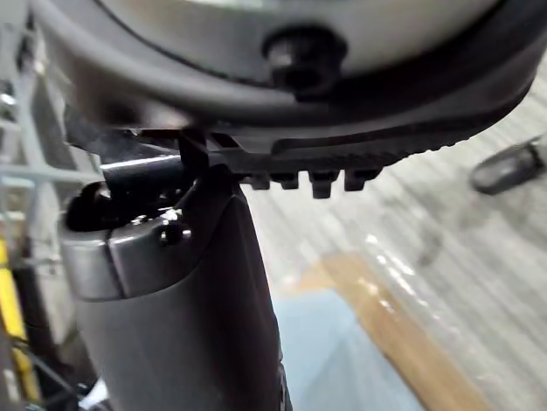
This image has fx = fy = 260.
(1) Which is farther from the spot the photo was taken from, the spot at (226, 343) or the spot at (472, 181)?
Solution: The spot at (472, 181).
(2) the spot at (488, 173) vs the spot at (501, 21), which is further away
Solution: The spot at (488, 173).
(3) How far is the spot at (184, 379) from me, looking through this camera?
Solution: 0.061 metres.
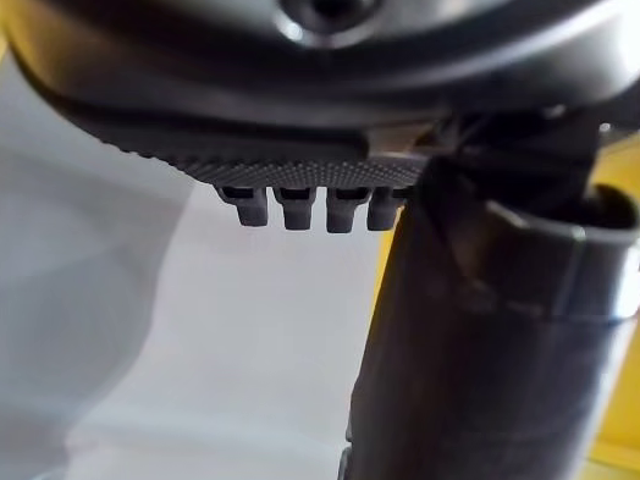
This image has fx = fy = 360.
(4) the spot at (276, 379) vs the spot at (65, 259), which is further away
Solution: The spot at (276, 379).
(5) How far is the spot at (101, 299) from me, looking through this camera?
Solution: 0.406 metres.
